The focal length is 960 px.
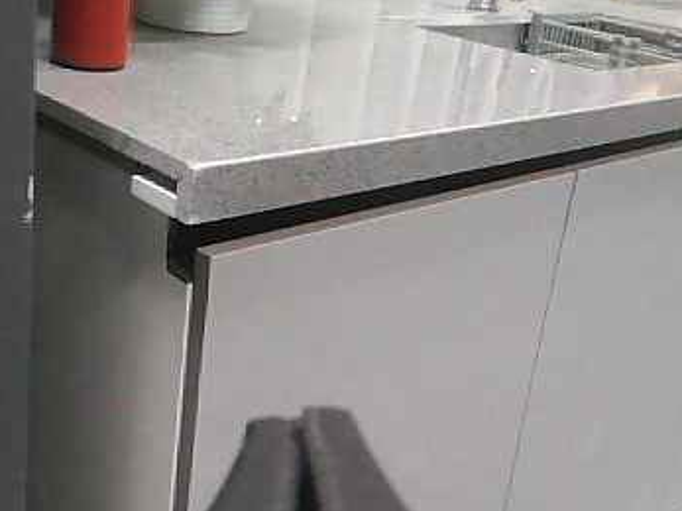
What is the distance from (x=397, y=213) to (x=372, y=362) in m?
0.142

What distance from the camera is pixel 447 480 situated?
3.418 feet

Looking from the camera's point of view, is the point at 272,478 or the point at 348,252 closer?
the point at 272,478

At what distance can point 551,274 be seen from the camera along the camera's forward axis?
1.054 meters

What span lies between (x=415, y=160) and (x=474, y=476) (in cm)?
43.2

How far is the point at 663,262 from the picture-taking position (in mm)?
1258

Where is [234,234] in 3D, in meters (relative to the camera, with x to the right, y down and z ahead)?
(-0.080, -0.016, 0.724)

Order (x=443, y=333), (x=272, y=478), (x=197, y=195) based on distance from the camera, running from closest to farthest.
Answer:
1. (x=272, y=478)
2. (x=197, y=195)
3. (x=443, y=333)

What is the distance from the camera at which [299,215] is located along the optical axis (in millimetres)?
770

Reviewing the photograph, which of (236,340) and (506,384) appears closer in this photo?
(236,340)

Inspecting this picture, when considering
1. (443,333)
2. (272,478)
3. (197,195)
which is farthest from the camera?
(443,333)

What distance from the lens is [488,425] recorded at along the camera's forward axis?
3.496 ft

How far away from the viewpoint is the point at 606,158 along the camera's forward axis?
3.508 ft

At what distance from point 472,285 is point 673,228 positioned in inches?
16.52

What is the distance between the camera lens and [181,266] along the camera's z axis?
0.700 m

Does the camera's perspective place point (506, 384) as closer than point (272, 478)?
No

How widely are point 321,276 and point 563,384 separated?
1.631ft

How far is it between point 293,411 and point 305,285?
118 mm

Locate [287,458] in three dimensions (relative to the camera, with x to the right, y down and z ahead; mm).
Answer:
(-5, 21, 100)

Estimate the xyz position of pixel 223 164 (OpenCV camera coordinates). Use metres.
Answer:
(-0.082, -0.063, 0.661)

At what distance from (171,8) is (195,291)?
495mm

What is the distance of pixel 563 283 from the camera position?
1081 millimetres

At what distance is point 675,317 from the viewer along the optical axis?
4.416 ft
